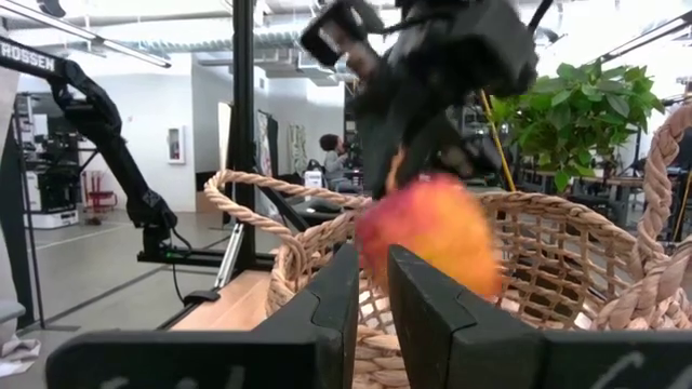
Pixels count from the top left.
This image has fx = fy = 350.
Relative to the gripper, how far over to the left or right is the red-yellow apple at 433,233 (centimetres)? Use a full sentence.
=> To line the gripper up with the red-yellow apple at 433,233, it needs to move 3.5 centimetres right.
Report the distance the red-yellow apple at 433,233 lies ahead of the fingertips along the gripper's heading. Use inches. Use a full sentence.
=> In the pointing direction, the distance still to close between the jaws and the red-yellow apple at 433,233 is 2.7 inches.
